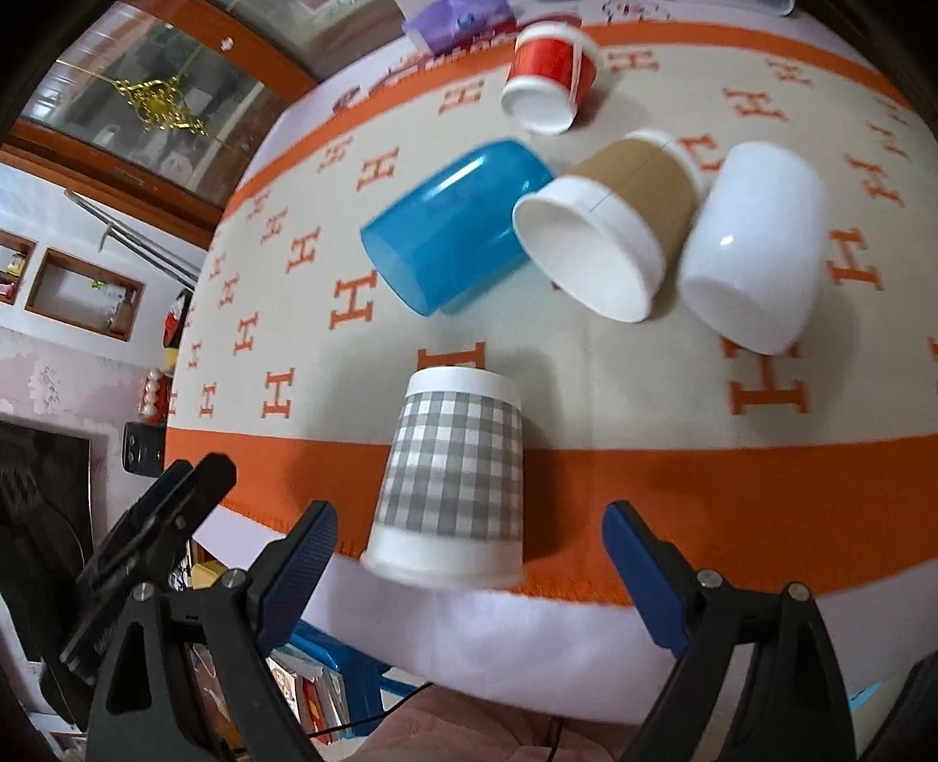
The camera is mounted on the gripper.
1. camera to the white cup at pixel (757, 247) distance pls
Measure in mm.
94mm.
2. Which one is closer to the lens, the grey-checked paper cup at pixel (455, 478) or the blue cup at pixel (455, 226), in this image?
The grey-checked paper cup.
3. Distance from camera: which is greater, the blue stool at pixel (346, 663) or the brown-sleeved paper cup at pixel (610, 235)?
The blue stool.
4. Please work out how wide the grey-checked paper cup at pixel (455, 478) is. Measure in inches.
2.2in.
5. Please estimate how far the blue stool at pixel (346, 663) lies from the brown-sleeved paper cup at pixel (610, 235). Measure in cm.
76.9cm.
